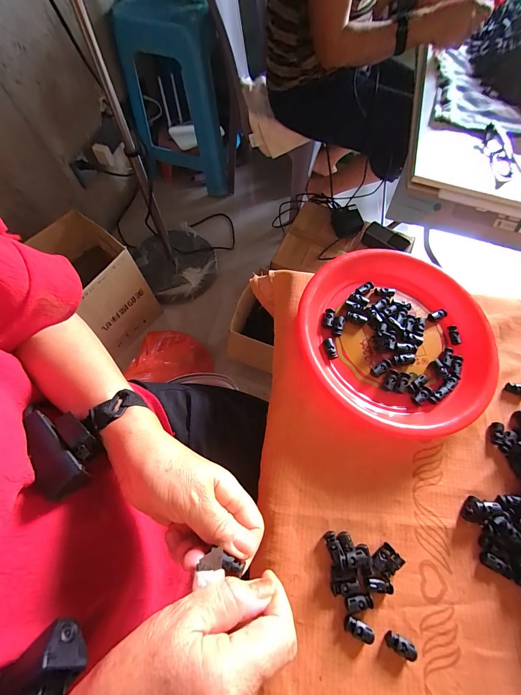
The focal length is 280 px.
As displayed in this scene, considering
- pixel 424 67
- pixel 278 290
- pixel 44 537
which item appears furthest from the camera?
pixel 424 67

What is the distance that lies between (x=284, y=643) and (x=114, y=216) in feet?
4.064

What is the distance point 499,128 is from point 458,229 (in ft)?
0.608

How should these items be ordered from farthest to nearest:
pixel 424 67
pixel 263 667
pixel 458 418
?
pixel 424 67 → pixel 458 418 → pixel 263 667

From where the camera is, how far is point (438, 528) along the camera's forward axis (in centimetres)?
31.6

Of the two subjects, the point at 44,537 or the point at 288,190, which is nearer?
the point at 44,537

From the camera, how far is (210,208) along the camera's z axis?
3.763 ft

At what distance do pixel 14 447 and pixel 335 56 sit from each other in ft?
3.304

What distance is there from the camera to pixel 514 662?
0.904 feet

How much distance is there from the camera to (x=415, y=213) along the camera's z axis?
2.112ft

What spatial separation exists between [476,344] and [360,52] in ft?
2.566

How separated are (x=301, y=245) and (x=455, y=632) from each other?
83.1 centimetres

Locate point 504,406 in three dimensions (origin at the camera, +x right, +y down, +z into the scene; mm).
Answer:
(327, 79, 377)

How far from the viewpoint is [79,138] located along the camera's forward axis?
833 millimetres

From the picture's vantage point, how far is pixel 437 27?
657 mm

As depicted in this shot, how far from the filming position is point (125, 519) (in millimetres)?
257

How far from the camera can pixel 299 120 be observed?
0.907 m

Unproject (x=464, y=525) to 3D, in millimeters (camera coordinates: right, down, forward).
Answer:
(231, 201, 318)

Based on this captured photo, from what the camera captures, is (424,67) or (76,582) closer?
(76,582)

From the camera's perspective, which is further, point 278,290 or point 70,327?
point 278,290

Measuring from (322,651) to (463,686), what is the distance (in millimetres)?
136

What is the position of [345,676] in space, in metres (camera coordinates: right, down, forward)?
(0.080, 0.311, 0.265)

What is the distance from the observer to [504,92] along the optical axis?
618mm
